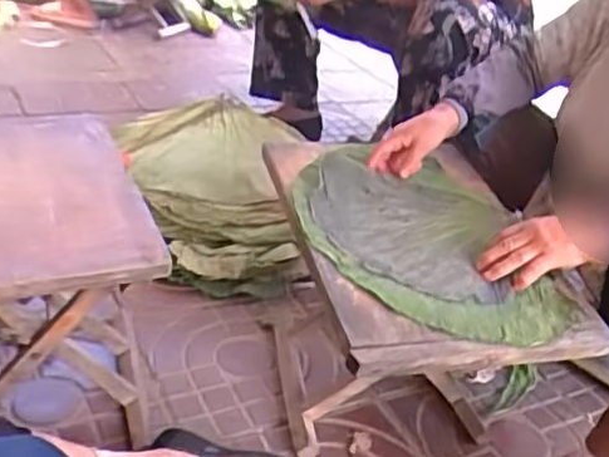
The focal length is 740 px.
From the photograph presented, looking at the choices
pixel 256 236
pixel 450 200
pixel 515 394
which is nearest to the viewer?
pixel 450 200

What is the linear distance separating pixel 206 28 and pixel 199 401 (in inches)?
67.38

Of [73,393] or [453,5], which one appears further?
[453,5]

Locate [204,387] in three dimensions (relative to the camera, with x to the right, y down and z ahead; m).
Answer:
(-0.154, 0.243, 1.135)

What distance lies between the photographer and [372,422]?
1.134 metres

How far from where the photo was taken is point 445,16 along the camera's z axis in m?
1.405

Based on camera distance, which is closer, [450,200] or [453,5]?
[450,200]

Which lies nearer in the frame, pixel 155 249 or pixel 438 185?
pixel 155 249

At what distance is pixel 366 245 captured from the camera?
3.062 ft

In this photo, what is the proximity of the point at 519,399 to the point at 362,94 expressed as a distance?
1625 mm

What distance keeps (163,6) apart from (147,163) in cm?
131.9

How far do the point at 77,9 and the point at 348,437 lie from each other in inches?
79.49

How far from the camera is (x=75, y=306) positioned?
35.01 inches

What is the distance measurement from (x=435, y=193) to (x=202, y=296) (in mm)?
493

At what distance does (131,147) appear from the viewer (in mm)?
1493

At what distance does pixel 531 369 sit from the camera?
1.244m

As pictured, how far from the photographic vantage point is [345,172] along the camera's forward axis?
40.92 inches

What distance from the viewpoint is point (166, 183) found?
138.8 cm

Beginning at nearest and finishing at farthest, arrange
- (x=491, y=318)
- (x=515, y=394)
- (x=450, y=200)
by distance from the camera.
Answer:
(x=491, y=318)
(x=450, y=200)
(x=515, y=394)

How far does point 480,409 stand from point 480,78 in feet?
1.668

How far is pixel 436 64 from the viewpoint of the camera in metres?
1.443

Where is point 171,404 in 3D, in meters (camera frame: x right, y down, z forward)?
(-0.197, 0.262, 1.100)

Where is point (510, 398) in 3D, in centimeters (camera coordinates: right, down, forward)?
(33.4, 27.6, 119.3)
